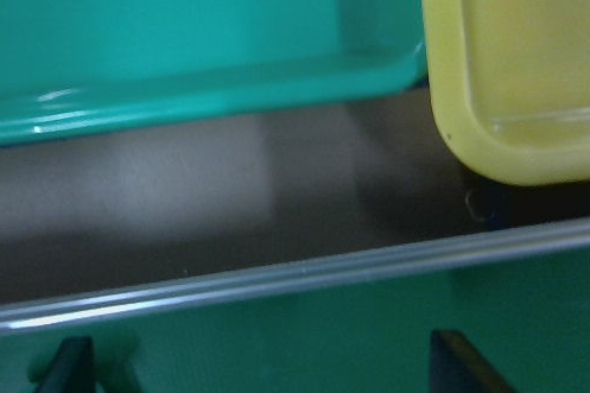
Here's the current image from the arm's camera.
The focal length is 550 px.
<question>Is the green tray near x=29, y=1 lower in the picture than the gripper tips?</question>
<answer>No.</answer>
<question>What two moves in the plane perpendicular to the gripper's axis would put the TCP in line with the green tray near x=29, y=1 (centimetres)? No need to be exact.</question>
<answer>The gripper should go 10 centimetres to the left and 11 centimetres up.</answer>
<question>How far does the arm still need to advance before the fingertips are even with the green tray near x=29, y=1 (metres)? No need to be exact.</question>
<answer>Still 0.10 metres.</answer>
